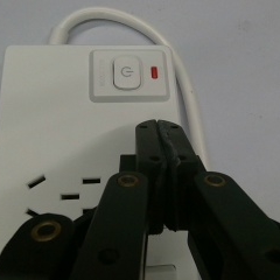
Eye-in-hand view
[request] Would the power button at (126, 74) make it through a 0.03 meters-wide passage?
[reply] Yep
[request] How far is the power button at (126, 74) from where the picture was taken?
[reply] 0.123 meters
